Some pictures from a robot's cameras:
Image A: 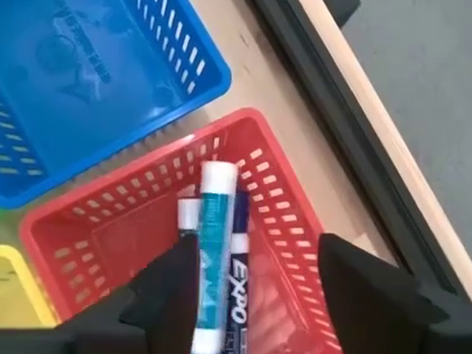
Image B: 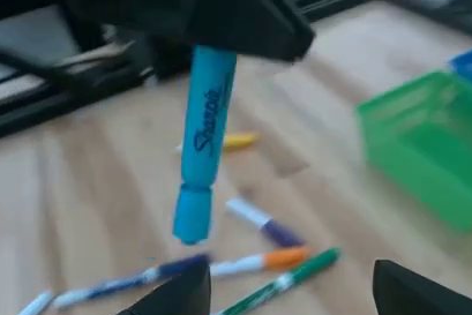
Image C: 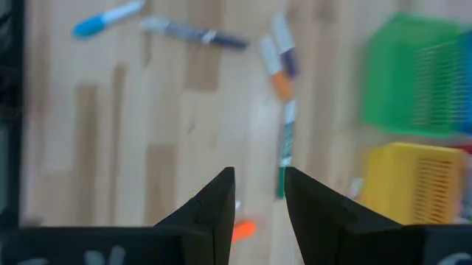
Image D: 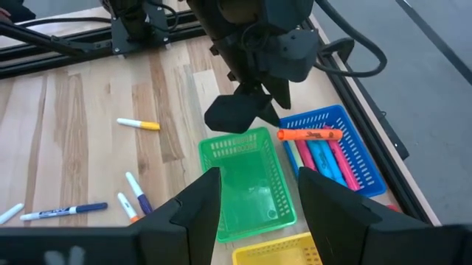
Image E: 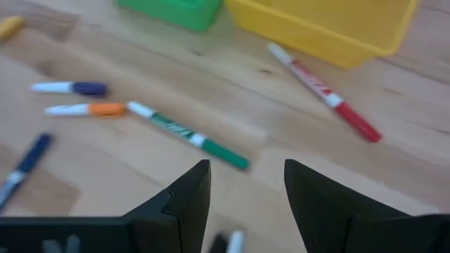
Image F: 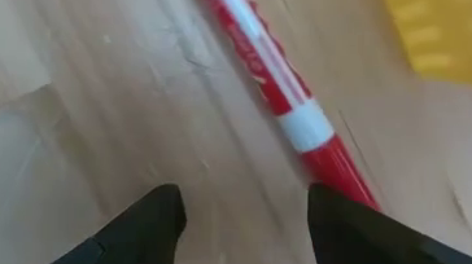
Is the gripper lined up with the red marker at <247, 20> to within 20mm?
No.

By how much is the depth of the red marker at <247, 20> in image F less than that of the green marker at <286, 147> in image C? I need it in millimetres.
229mm.

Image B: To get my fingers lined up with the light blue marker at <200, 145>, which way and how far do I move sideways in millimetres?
34mm to the left.

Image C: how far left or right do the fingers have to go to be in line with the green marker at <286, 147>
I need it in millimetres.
59mm to the right.

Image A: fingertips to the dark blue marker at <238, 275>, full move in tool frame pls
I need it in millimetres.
2mm to the left, 60mm down and 72mm forward.

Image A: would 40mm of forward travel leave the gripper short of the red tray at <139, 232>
Yes.

